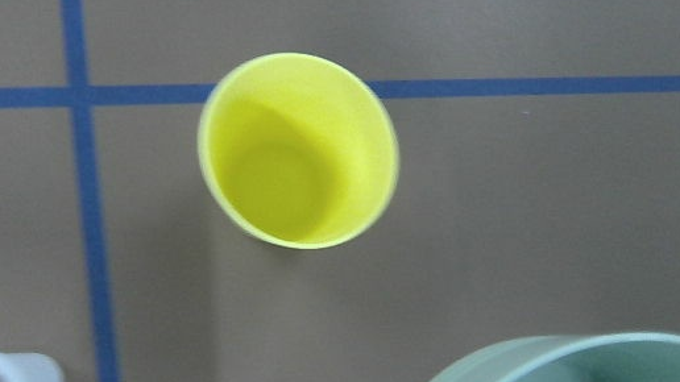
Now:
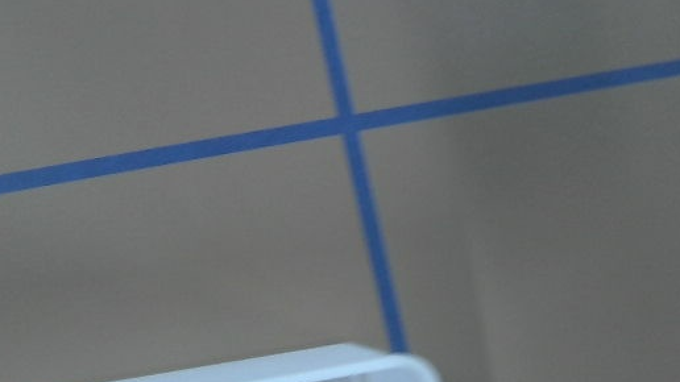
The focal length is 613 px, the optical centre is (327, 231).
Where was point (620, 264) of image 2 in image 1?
[329, 322]
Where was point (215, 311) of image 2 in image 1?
out of view
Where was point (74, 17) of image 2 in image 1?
out of view
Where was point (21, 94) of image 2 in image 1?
out of view
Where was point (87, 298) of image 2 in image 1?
out of view
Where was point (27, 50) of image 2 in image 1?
out of view
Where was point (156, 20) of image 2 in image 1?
out of view
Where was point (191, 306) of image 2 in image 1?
out of view
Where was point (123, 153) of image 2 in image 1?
out of view
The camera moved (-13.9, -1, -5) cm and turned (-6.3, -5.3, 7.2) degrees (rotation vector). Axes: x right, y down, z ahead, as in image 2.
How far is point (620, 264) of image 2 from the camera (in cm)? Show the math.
Same point in image 1: (329, 322)
Lens distortion: small
Corrected for the turn = (329, 322) rotated by (6.3, 5.3, -7.2) degrees = (393, 250)
Parallax in x = 393 − 620 = -227 px
Pixels from centre = 393 − 327 = 66 px
Depth = (focal length × move right − pixels from centre × move ahead) / parallax = (613 × (-13.9) − 66 × (-5)) / (-227) = (-8520.7 − (-330)) / (-227) = -8190.7 / (-227) = 36.1 cm
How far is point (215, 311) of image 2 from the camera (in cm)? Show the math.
Same point in image 1: out of view, so can't triangulate
Estimated depth ≈ 33.7 cm
